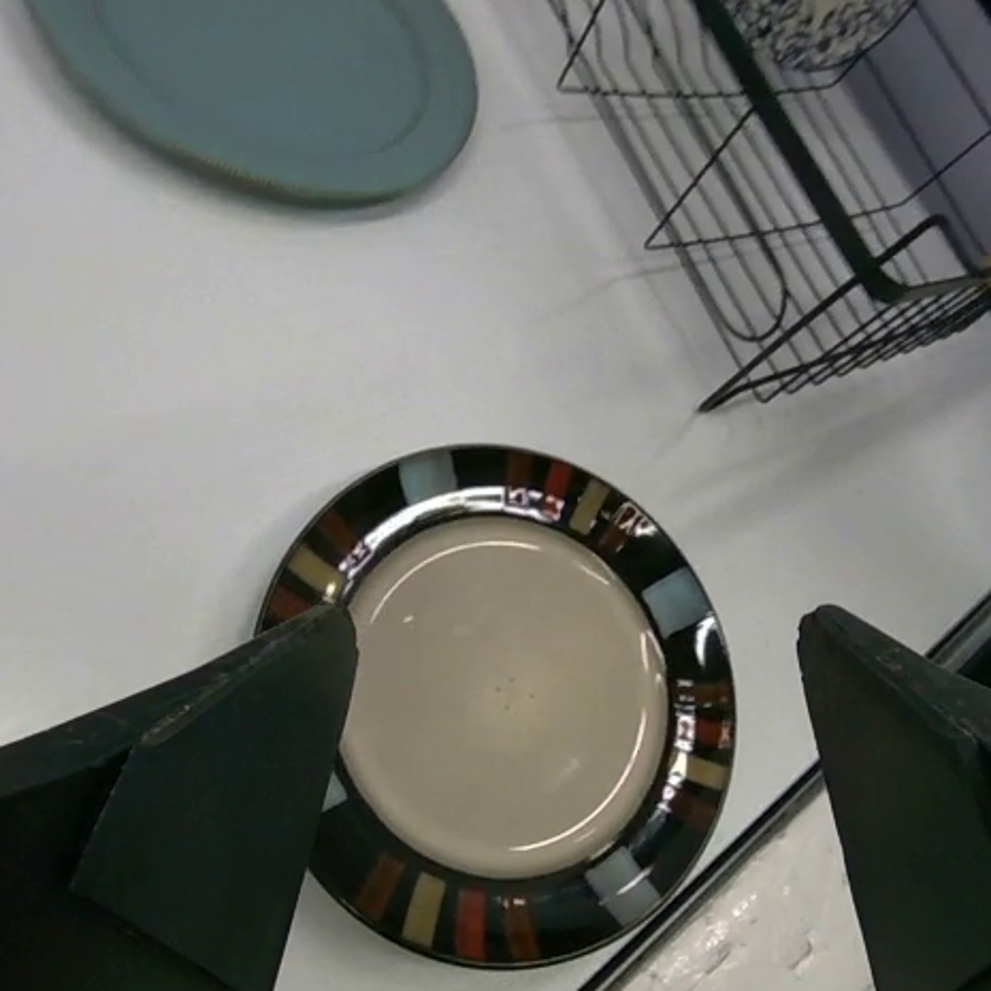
(1) You're trying to reach the teal plate at pixel (301, 101). Move left or right?
Solution: I'm going with left.
(2) sideways offset the dish rack at pixel (827, 214) vs gripper
Roughly is fine.
Solution: Close to 106mm to the right.
(3) Measured only along the gripper's pointing direction, how far away from the fingertips is the teal plate at pixel (301, 101)? Roughly is fine.
Solution: The teal plate at pixel (301, 101) is 360mm ahead.
(4) Robot, how far forward along the approach axis is the dish rack at pixel (827, 214) from your fingertips? Roughly is fine.
Solution: Approx. 264mm.
